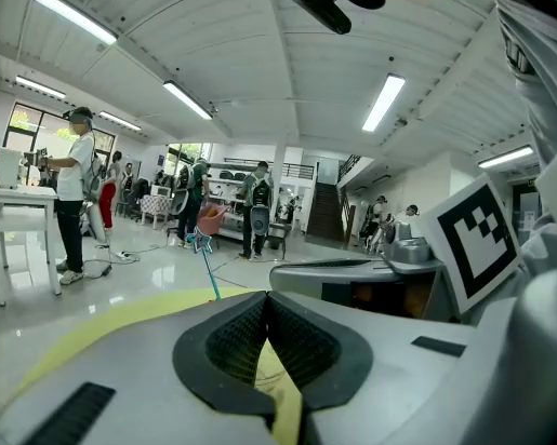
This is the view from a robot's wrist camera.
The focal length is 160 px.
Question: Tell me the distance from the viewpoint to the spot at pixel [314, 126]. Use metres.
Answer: 3.25 metres.

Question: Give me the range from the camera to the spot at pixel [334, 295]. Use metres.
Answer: 0.12 metres.

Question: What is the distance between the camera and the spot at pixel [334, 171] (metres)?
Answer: 4.61 metres.

